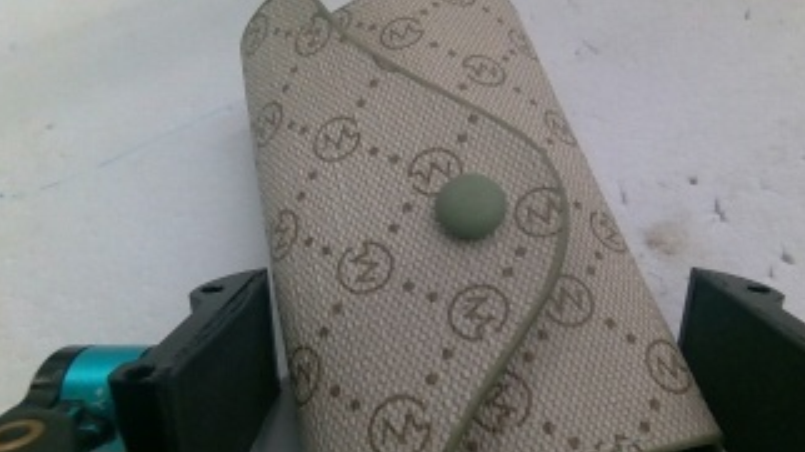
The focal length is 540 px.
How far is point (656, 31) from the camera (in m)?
0.14
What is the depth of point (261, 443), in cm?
9.6
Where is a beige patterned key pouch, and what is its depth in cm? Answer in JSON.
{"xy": [491, 378], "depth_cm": 7.2}
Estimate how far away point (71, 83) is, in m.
0.14
